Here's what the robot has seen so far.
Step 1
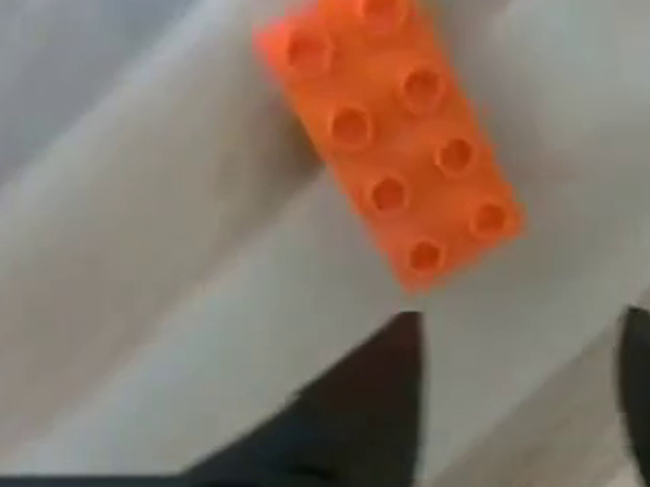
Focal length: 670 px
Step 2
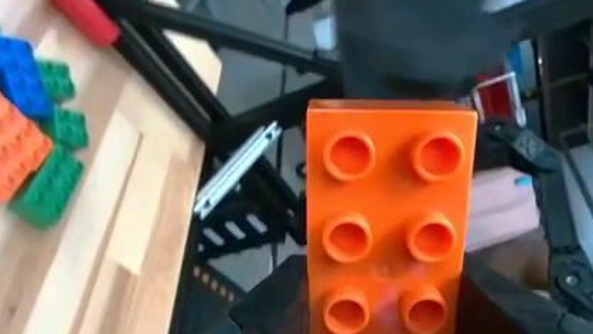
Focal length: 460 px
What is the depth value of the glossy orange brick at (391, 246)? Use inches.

3.7 inches

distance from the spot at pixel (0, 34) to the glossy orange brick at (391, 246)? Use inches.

16.6 inches

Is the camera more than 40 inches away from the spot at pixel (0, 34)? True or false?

false

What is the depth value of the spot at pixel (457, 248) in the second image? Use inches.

3.6 inches

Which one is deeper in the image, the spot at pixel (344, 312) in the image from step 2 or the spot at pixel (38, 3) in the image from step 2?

the spot at pixel (38, 3) in the image from step 2

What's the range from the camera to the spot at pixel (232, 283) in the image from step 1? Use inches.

6.6 inches

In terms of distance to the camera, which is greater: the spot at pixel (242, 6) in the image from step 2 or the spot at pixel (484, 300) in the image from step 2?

the spot at pixel (242, 6) in the image from step 2

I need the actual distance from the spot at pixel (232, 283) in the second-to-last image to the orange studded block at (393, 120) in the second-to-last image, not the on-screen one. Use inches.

2.3 inches

